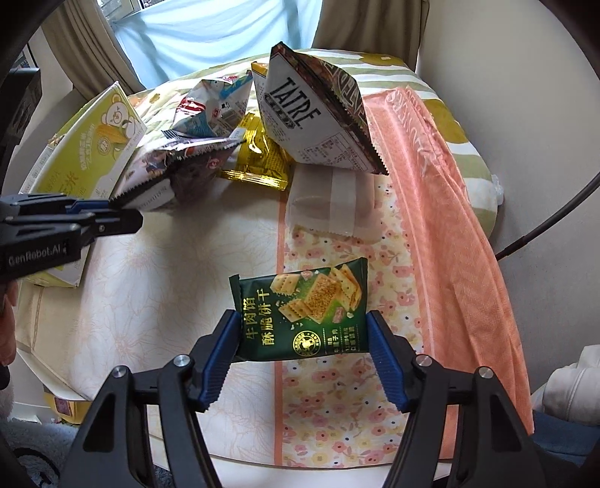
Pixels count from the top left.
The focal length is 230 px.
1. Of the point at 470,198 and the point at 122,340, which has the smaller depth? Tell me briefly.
That's the point at 122,340.
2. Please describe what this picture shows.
A gripper with blue-padded jaws holds a snack packet above a surface covered with patterned cloth, with several other snack packages and a box behind it.
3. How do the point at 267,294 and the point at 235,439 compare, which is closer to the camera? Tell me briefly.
The point at 267,294 is nearer.
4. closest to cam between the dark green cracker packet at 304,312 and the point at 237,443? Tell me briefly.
Closer: the dark green cracker packet at 304,312
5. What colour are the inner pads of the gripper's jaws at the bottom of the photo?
The pads are blue.
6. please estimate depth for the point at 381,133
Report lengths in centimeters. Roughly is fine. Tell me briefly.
That's 27 centimetres.
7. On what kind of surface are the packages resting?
A surface covered with patterned cloth.
